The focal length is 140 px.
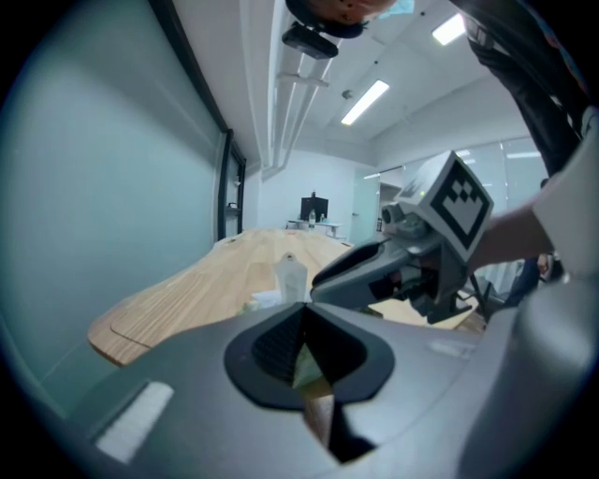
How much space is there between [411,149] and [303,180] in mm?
2802

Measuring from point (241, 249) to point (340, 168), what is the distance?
11.442 ft

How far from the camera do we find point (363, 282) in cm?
11.4

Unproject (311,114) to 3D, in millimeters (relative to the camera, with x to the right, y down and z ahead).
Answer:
(199, -2728, 2657)

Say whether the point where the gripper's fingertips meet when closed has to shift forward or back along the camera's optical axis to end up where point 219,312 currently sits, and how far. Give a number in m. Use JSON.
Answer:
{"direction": "forward", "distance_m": 0.084}

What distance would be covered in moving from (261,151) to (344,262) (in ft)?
7.551

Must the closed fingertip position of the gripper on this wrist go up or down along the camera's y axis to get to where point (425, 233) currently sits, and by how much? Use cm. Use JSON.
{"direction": "up", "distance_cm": 5.4}

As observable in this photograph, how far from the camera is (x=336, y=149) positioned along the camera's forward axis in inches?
128.17

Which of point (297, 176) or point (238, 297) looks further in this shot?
point (297, 176)

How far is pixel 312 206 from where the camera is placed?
268.8 cm

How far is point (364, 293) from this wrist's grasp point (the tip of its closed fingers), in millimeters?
49

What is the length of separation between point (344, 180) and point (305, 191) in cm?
108.5

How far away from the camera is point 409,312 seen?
24.2 centimetres

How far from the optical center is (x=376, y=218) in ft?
12.157

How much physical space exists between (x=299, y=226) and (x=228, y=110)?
7.903 feet

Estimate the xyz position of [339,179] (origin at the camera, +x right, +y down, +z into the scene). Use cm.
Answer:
(92.8, -138.0, 336.8)

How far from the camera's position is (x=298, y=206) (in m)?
3.259

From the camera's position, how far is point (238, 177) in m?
1.796

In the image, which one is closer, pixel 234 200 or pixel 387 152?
pixel 234 200

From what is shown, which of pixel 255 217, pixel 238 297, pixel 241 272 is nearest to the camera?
pixel 238 297

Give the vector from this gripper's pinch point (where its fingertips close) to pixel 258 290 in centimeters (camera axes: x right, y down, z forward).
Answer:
(-10.2, 6.9, 17.3)

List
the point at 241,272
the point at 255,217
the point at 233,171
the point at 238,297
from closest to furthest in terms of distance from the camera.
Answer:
the point at 238,297
the point at 241,272
the point at 233,171
the point at 255,217

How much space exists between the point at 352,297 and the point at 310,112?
3.727m

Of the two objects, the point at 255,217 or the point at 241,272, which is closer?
the point at 241,272

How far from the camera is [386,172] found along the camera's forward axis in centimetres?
351.6

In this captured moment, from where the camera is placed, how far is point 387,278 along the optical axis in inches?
4.20

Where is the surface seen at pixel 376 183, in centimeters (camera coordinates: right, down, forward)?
(208.4, -140.5, 358.1)
